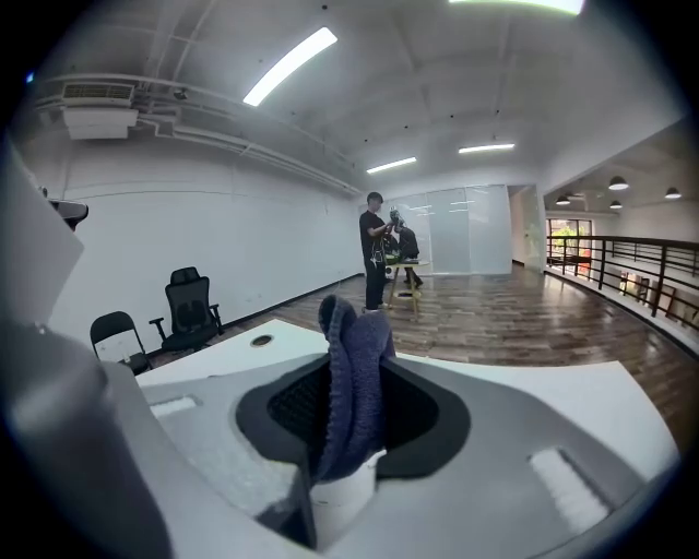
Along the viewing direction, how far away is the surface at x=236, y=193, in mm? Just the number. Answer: 2042
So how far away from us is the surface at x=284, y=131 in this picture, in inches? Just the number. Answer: 90.6
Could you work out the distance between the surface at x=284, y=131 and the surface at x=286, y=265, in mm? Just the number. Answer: 2540
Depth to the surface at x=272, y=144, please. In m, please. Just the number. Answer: 2.258
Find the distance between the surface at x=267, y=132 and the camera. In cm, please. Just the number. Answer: 209.1
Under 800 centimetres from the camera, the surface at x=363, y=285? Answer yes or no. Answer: yes
